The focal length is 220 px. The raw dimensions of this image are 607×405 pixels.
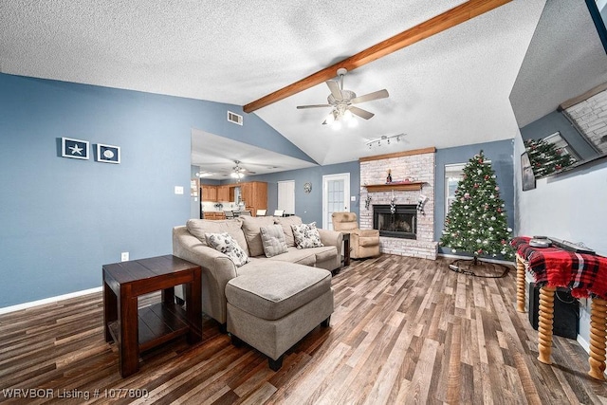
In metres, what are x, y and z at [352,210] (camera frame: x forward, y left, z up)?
(6.11, -1.37, -0.21)

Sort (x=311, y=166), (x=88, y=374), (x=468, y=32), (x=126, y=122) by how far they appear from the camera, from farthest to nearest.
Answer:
(x=311, y=166)
(x=126, y=122)
(x=468, y=32)
(x=88, y=374)

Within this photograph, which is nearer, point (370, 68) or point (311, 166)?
point (370, 68)

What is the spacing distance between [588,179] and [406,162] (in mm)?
3438

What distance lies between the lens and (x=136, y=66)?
2422 mm

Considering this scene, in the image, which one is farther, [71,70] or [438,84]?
[438,84]

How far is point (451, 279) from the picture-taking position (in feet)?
10.7

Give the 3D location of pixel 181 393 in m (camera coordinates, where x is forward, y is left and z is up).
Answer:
(1.27, 0.71, -1.11)

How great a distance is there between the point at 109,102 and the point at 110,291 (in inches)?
95.8

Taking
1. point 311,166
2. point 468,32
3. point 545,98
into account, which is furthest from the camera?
point 311,166

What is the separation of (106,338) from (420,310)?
2853 millimetres

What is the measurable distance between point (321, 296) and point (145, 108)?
341 cm

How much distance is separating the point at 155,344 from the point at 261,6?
273cm

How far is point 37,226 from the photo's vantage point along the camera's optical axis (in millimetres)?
2371

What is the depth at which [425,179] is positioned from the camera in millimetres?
4844

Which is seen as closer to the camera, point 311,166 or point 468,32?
point 468,32

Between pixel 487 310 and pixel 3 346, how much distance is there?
4.29 meters

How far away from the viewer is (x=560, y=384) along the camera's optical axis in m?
1.35

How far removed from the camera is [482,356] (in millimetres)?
1603

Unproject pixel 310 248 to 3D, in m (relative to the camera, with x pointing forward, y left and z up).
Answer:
(3.17, -0.10, -0.68)

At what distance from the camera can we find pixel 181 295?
2.27 meters

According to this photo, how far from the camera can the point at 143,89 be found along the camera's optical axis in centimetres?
299

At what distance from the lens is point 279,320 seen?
58.6 inches
